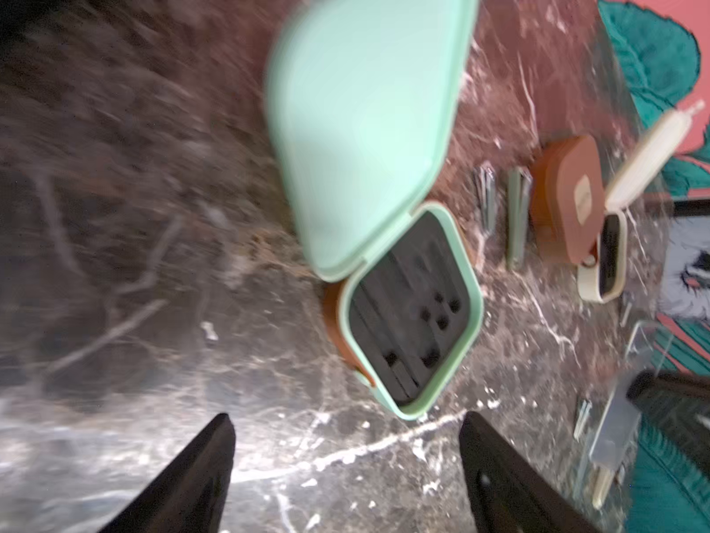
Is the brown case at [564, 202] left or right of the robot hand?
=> right
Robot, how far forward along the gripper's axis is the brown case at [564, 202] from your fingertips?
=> around 21.0 centimetres
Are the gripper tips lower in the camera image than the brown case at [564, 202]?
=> yes
